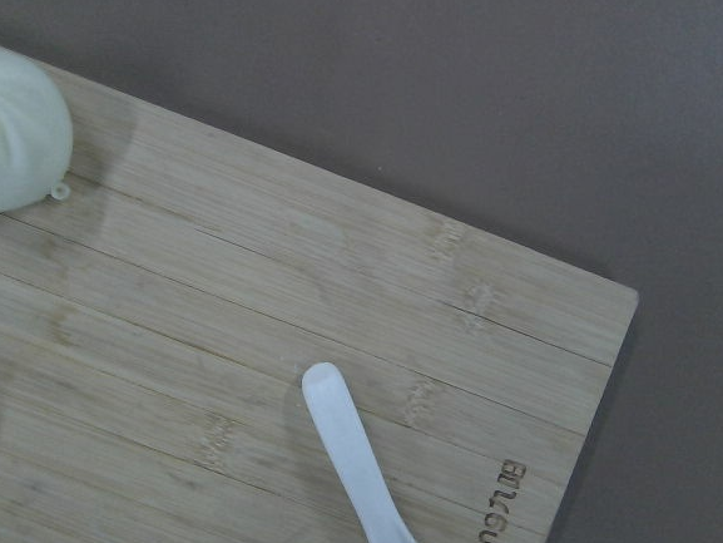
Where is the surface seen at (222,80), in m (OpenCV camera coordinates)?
(-0.060, -0.082, 0.250)

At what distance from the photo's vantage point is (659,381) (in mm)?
256

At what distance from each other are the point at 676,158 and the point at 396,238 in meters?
0.13

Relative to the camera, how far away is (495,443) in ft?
0.79

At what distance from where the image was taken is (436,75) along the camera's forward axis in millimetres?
254

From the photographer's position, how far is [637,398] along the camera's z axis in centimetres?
25.5

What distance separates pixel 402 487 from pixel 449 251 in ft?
0.33

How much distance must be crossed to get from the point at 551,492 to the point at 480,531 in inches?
1.33

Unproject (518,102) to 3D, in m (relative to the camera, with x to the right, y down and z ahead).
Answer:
(0.068, -0.073, 0.255)

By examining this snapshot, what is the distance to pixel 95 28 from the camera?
248 mm

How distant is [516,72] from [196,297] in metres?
0.17

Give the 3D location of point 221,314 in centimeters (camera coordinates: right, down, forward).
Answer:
(-5.7, 1.7, 23.7)

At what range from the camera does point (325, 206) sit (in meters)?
0.24

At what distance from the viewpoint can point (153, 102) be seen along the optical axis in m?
0.25

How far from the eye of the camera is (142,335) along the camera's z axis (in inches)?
9.29

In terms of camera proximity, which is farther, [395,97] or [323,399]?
[395,97]

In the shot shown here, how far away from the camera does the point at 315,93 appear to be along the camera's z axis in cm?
25.2

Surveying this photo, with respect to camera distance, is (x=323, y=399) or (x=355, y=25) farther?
(x=355, y=25)

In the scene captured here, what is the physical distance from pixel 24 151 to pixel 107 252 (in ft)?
0.16

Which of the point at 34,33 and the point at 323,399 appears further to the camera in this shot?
the point at 34,33

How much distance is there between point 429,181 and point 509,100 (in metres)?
0.05
